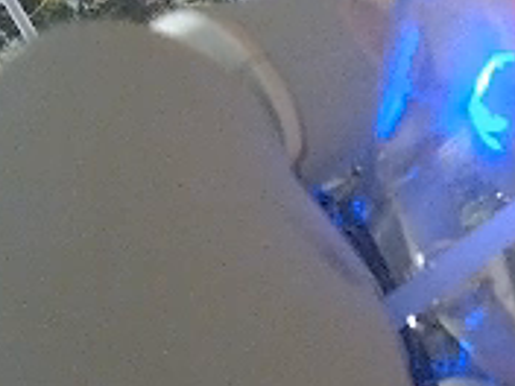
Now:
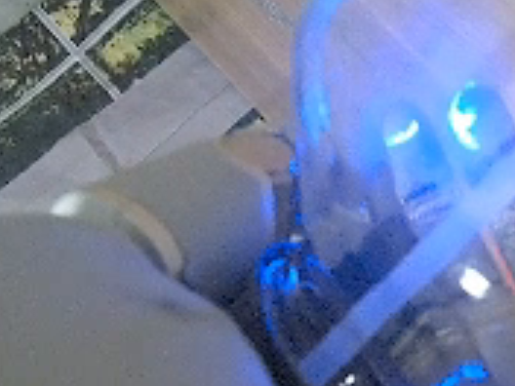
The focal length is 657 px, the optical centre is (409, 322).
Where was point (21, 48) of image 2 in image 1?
out of view
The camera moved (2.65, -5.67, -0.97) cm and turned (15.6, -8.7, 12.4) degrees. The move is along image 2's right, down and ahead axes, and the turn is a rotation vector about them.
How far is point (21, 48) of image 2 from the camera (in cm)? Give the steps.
Match in image 1: out of view, so can't triangulate
Depth by eye: about 94.1 cm
